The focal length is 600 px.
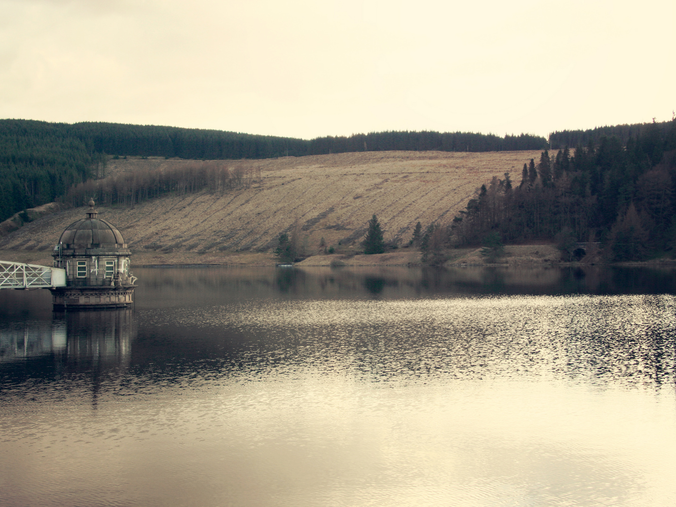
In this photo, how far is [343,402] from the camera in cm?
3170

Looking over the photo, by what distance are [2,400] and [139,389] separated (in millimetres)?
6894

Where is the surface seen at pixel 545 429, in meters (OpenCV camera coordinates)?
(9.61, 8.14, 27.57)

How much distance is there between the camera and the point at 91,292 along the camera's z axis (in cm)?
6827

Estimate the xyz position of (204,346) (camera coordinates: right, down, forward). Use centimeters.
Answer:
(-1044, 727, 4725)

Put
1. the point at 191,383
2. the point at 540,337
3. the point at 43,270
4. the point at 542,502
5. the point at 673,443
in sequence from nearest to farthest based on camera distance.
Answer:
1. the point at 542,502
2. the point at 673,443
3. the point at 191,383
4. the point at 540,337
5. the point at 43,270

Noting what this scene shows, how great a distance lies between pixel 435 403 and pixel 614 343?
72.7ft

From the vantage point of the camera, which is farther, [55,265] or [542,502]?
[55,265]

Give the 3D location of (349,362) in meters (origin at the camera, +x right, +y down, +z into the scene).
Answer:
(0.79, 7.42, 40.96)

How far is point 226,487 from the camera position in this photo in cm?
2169

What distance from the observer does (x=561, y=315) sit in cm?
6146

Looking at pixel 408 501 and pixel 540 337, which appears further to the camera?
pixel 540 337

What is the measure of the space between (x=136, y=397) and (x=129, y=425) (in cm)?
470

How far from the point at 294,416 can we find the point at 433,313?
36.6 m

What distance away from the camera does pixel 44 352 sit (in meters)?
45.4

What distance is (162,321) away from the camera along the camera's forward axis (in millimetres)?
60383

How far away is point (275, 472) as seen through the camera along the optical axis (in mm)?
23011

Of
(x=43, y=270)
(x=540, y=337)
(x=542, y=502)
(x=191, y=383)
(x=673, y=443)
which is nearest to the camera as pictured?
(x=542, y=502)

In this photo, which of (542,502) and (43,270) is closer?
(542,502)

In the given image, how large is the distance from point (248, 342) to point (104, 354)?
10723 mm

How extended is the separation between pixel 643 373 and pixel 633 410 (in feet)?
26.7

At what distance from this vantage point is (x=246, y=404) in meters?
31.3

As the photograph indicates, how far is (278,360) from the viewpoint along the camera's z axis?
137 ft
